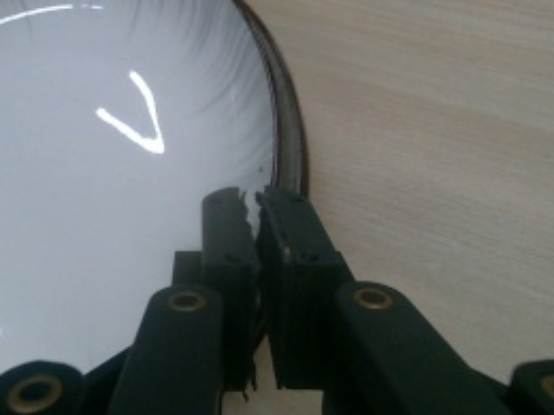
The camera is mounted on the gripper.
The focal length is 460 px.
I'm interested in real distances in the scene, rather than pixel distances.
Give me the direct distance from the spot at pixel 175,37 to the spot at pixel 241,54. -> Approx. 3.1 cm.
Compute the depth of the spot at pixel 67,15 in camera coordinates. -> Approx. 17.7 cm.
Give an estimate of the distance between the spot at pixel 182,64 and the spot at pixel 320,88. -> Approx. 5.2 cm.
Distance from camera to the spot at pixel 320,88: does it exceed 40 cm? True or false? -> False.
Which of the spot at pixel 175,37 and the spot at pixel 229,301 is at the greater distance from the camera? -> The spot at pixel 175,37.
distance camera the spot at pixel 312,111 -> Approx. 17.2 cm.
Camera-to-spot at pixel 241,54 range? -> Approx. 15.8 cm.
